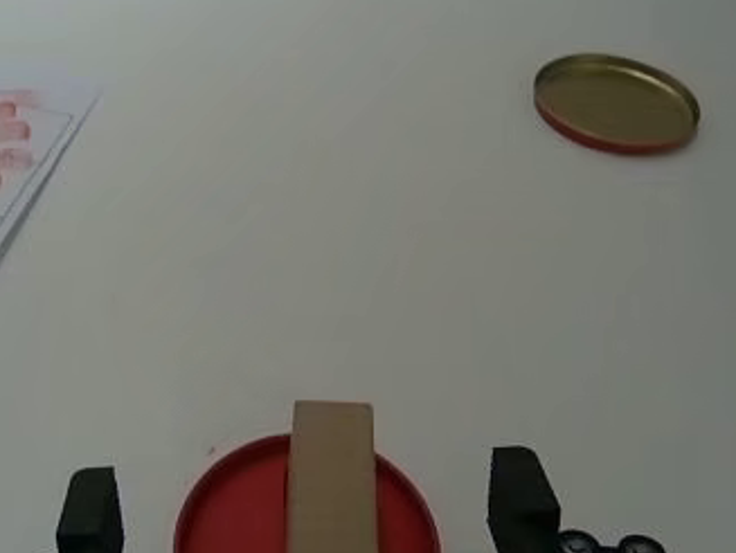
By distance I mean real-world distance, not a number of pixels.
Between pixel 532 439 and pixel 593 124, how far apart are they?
0.153 metres

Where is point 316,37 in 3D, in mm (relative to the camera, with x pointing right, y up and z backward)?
(-23, 105, -386)

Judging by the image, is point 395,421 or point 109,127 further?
point 109,127

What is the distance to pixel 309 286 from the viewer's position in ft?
0.922

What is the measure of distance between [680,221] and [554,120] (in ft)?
0.205

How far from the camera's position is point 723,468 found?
0.824 ft

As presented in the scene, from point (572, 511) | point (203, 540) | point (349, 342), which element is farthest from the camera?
point (349, 342)

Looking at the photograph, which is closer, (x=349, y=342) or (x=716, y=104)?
(x=349, y=342)

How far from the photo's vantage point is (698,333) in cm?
28.5

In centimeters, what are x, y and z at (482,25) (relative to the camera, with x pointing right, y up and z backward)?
(5.1, 11.4, -40.5)

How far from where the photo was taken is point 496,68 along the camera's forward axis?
38.1 centimetres

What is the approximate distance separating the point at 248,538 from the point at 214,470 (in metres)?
0.019

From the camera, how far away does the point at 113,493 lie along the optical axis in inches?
6.39

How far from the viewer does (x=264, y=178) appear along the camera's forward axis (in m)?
0.315

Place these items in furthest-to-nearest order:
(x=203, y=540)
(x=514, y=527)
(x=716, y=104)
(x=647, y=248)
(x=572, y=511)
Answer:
(x=716, y=104)
(x=647, y=248)
(x=572, y=511)
(x=203, y=540)
(x=514, y=527)

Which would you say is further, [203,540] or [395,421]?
[395,421]

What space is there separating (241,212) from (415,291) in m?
0.066

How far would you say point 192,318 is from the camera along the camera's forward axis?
0.875 ft

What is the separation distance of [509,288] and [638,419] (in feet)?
0.185

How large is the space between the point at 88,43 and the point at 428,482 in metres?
0.240

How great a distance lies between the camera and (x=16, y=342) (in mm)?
253

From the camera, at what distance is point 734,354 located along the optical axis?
28.1 centimetres

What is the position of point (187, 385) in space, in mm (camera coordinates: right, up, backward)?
(-51, -31, -249)
